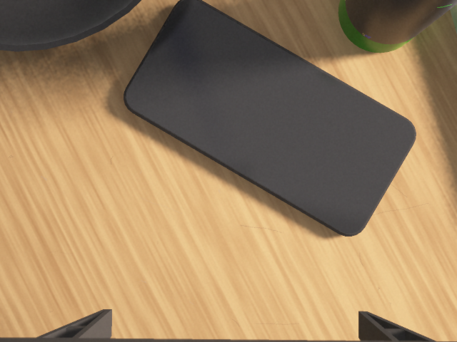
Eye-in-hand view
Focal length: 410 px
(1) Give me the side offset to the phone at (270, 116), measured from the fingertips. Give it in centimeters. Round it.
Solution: right by 2
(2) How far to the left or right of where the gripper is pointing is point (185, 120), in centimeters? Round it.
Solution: left by 3
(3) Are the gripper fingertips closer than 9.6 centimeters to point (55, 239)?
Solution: No
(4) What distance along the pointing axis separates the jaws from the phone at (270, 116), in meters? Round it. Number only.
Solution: 0.09
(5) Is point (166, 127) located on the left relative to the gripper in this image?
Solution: Yes
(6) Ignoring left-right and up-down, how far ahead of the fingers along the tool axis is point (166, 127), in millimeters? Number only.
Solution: 91
